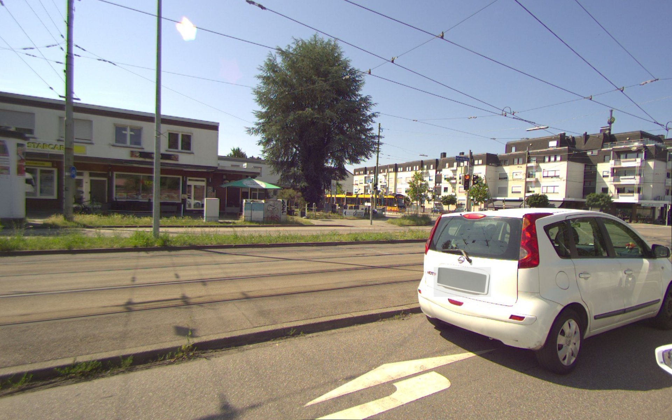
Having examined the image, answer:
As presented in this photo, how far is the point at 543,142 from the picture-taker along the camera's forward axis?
67832 millimetres

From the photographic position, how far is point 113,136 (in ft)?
77.0

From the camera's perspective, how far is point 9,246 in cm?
798

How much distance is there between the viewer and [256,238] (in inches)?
434

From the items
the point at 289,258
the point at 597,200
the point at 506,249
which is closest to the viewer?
the point at 506,249

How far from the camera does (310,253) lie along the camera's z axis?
9671 mm

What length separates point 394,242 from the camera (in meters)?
13.2

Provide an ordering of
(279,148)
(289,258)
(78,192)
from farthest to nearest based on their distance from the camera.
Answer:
(279,148), (78,192), (289,258)

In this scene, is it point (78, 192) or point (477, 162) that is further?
point (477, 162)

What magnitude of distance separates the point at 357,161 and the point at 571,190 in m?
45.5

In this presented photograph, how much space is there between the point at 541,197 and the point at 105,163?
63.5 meters

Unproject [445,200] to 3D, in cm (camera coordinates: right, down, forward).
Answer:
(2342, -252, 7570)

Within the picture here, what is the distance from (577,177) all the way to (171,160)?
227 feet

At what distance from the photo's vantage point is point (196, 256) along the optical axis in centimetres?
868

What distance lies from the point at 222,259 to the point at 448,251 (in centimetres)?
603

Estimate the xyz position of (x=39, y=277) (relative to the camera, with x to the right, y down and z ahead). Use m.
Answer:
(-5.15, 1.07, 5.93)

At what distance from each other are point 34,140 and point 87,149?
2665mm

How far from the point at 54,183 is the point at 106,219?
9405 mm

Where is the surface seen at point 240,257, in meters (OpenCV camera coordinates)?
(-2.48, 1.09, 8.75)

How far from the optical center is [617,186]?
6240cm

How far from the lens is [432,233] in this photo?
4.20 metres

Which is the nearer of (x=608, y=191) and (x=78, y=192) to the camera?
(x=78, y=192)
